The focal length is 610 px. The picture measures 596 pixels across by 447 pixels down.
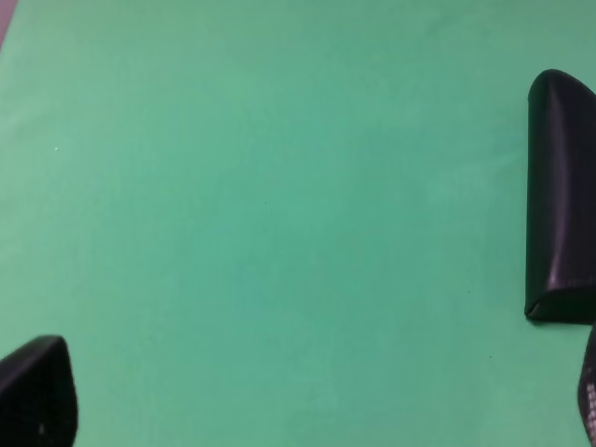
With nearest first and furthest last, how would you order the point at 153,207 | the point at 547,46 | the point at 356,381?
the point at 356,381
the point at 153,207
the point at 547,46

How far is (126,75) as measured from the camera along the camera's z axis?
46.8cm

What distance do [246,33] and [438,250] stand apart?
0.238 meters

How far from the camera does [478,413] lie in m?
0.327

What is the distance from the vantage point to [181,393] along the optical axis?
337 millimetres

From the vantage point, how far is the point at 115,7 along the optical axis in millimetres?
511

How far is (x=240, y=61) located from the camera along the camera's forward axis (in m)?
0.474

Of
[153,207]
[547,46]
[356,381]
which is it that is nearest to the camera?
[356,381]

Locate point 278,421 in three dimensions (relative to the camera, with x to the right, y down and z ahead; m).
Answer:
(-0.010, 0.104, 0.328)

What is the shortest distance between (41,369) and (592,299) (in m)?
0.307

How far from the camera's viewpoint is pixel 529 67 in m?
0.463

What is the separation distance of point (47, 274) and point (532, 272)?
28.7 centimetres

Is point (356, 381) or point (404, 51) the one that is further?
point (404, 51)

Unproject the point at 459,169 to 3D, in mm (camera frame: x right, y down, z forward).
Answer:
(108, -36, 413)

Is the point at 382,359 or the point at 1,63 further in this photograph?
the point at 1,63

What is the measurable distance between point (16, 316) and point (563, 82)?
363mm

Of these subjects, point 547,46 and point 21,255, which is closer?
point 21,255

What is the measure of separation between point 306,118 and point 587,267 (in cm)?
20.9

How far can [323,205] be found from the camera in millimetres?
400

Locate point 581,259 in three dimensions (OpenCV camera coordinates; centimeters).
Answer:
(15.3, 1.9, 33.6)

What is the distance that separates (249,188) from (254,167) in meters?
0.018

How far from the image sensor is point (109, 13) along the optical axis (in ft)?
1.665

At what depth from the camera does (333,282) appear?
370 mm
